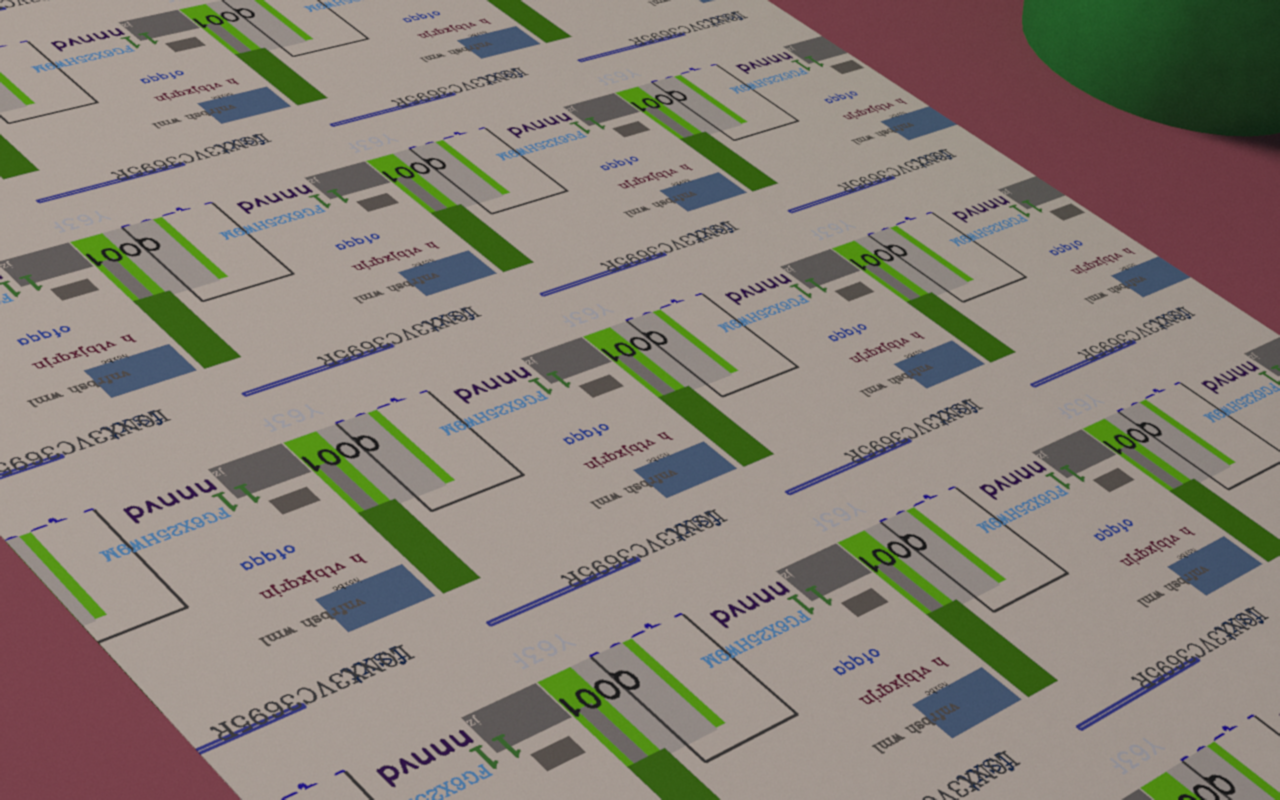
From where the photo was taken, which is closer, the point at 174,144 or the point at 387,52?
the point at 174,144

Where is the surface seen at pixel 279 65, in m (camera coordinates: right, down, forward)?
(-0.063, -0.058, 0.425)

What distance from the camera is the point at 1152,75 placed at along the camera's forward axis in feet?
1.52

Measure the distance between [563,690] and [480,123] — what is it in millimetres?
142

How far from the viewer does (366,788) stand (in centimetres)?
29.0

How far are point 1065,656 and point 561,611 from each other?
7.0 centimetres

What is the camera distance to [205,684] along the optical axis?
299 mm

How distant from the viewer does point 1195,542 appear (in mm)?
361

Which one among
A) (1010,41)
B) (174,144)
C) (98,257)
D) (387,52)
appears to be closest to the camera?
(98,257)

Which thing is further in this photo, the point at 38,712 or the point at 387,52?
the point at 387,52

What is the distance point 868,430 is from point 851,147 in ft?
0.28

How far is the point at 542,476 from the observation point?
345 millimetres

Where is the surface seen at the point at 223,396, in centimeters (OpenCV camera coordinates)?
(-5.9, -0.1, 34.6)

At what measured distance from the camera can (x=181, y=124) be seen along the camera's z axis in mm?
403

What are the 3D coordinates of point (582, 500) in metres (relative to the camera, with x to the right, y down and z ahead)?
(-0.008, 0.014, 0.342)

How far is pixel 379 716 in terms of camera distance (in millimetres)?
300

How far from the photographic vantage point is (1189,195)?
0.45m

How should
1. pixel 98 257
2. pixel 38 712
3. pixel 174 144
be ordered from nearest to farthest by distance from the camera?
pixel 38 712 < pixel 98 257 < pixel 174 144

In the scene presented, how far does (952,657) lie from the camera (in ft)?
1.08

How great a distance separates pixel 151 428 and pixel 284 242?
0.05 metres

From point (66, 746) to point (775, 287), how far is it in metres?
0.15

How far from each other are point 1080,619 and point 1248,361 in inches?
3.30
